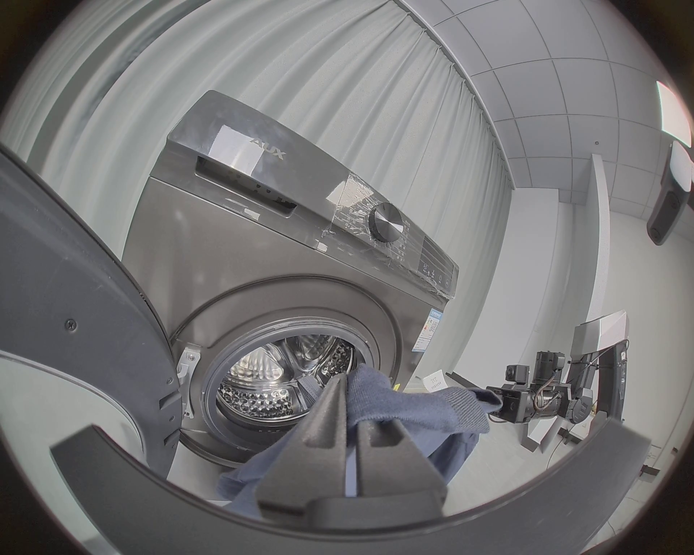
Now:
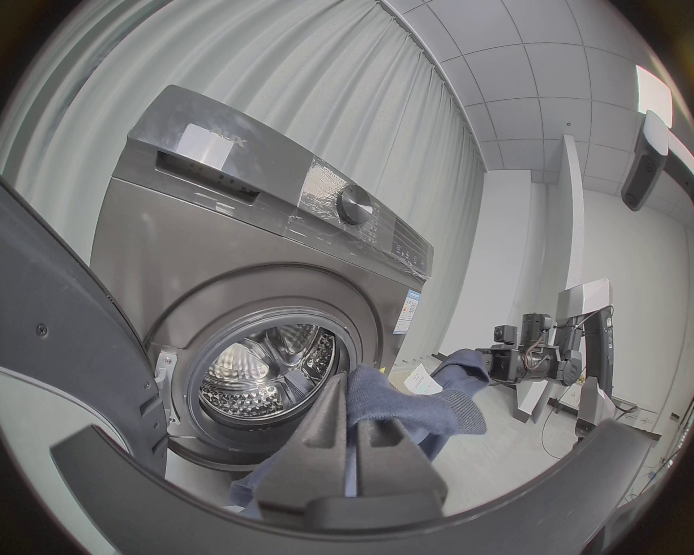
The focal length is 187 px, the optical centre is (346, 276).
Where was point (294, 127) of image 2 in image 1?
[326, 136]
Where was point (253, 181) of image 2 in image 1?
[291, 194]
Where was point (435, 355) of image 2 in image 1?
[448, 374]
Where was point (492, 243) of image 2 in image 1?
[516, 263]
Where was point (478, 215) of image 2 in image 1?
[504, 233]
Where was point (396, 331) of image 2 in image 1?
[415, 348]
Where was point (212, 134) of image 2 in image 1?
[252, 144]
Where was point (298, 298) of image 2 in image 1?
[323, 310]
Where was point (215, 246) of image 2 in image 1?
[249, 254]
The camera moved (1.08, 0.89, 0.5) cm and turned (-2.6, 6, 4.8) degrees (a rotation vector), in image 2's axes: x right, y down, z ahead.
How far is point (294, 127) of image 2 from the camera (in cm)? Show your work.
Same point in image 1: (326, 136)
Lens distortion: too large to triangulate
Depth by eye ≈ 68.4 cm
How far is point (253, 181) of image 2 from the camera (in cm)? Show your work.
Same point in image 1: (291, 194)
Lens distortion: too large to triangulate
Depth by eye ≈ 17.8 cm
